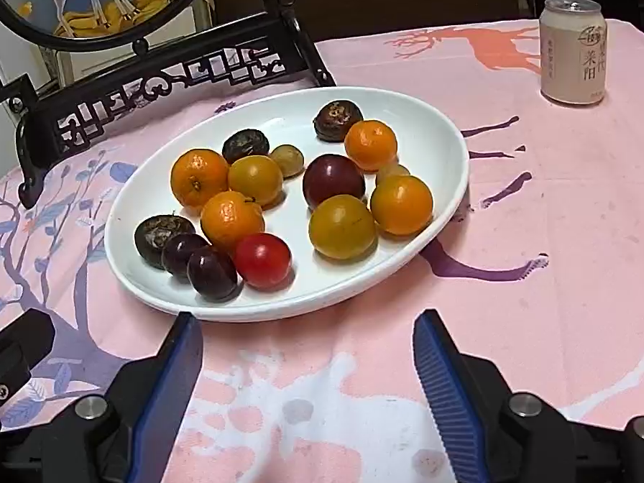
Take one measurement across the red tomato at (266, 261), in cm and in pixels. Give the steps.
Real size ≈ 3.3 cm
Opposite edges: (235, 270), (291, 255)
Size in the image = √((291 − 235)² + (270 − 255)²) = 58 px
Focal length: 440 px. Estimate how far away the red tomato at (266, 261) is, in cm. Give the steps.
Depth = focal length × real size / size in the image = 440 × 3.3 / 58 = 25.0 cm
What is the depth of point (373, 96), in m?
0.37
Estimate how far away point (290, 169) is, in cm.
33.4
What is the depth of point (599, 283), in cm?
19.9
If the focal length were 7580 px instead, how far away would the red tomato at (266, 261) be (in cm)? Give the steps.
Depth = focal length × real size / size in the image = 7580 × 3.3 / 58 = 431.3 cm
